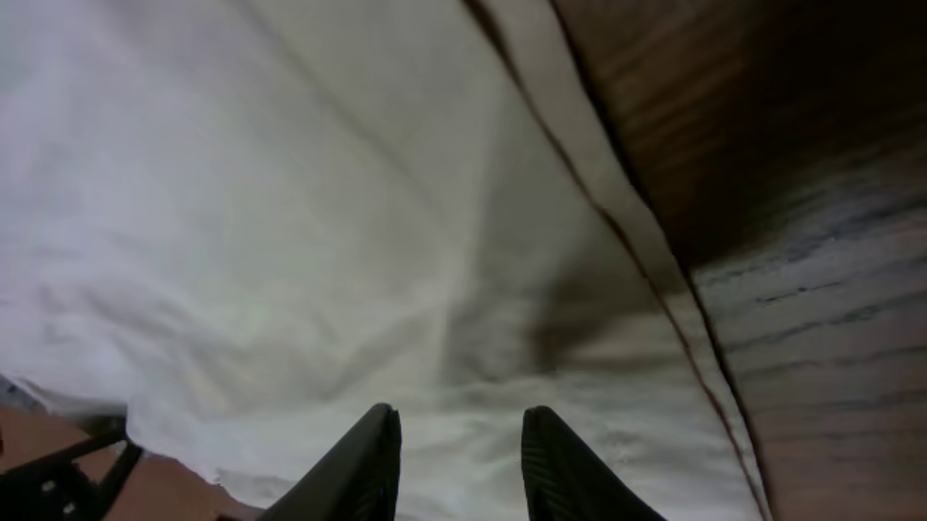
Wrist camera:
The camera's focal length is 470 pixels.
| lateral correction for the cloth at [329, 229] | left |
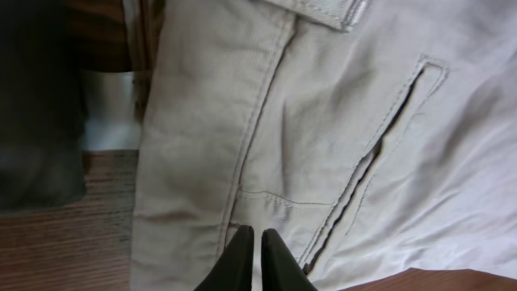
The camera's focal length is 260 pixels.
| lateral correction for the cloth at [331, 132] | right |
